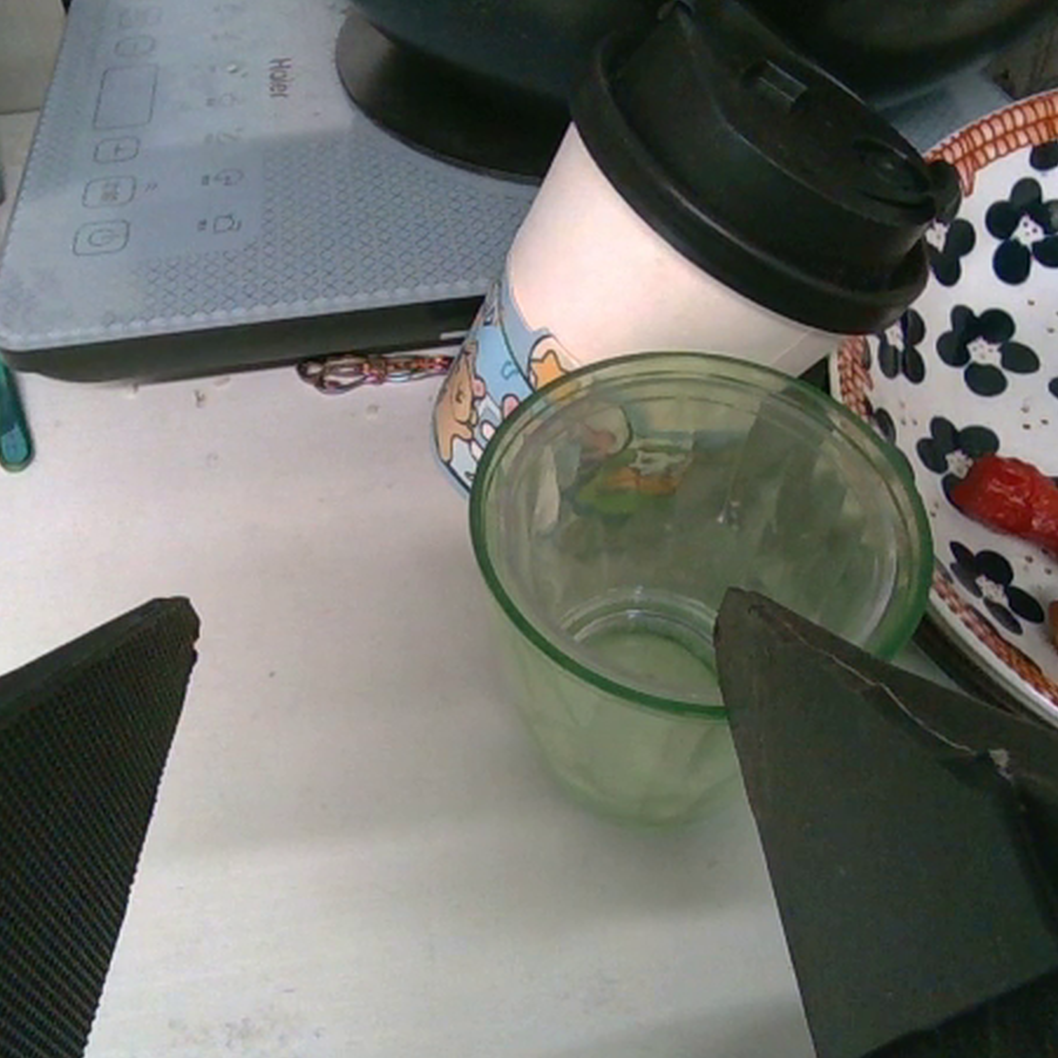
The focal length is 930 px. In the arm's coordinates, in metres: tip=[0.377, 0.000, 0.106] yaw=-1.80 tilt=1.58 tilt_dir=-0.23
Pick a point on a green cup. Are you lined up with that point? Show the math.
Green cup: at (660, 482)
Where the gripper would land if lowered straight down: (458, 841)
Offset right in the image ≈ 0.051 m
Offset up in the image ≈ 0.061 m
Image right, in the arm's axes = (cos(yaw), sin(yaw)) = (cos(-1.80), sin(-1.80)) = (-0.227, -0.974)
Image up, in the arm's axes = (-sin(yaw), cos(yaw)) = (0.974, -0.227)
Move = offset right * image right + offset up * image up = 0.051 * (-0.227, -0.974) + 0.061 * (0.974, -0.227) = (0.048, -0.064) m
Goal = tip + move = (0.377, 0.000) + (0.048, -0.064) = (0.425, -0.064) m
Distance to move = sqrt(0.048^2 + (-0.064)^2) = 0.080 m
Lined up (within 0.02 m)? 0.080 >= 0.02, so no
